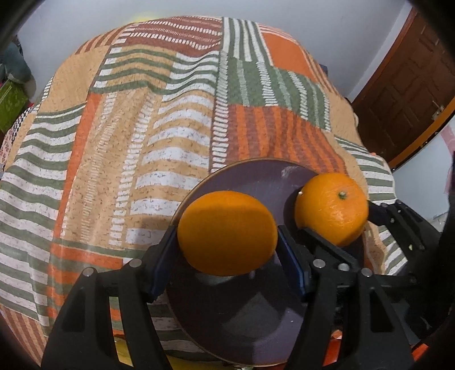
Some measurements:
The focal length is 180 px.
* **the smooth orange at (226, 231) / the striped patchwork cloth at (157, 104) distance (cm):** 18.6
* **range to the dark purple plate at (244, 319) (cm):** 11.1
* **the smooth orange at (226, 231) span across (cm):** 5.8
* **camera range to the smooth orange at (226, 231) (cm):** 8.8
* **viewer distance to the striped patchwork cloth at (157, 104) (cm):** 19.2
